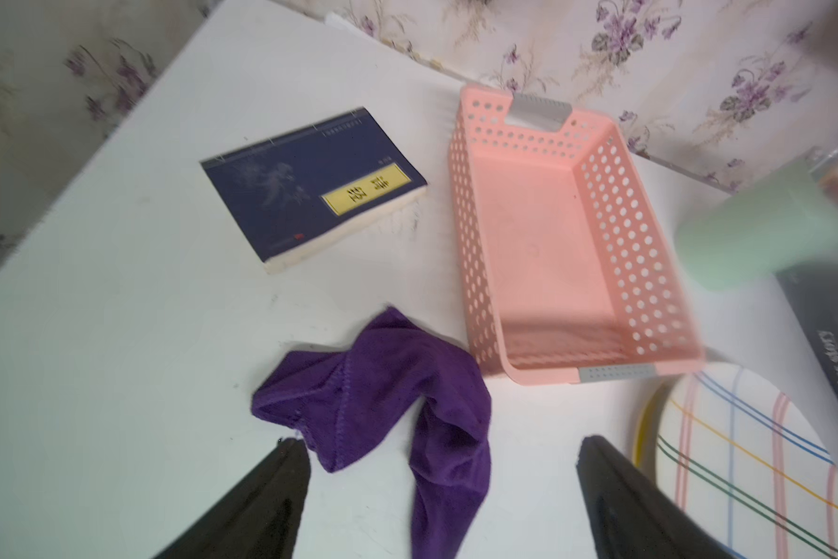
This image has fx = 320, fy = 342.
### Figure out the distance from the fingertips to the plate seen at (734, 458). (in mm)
About 386 mm.

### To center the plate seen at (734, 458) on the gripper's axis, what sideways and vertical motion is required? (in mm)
Right 290 mm, down 212 mm.

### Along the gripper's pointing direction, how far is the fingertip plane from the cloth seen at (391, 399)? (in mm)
About 123 mm.

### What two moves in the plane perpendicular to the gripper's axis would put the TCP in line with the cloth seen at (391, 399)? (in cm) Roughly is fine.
Left 4 cm, down 11 cm.

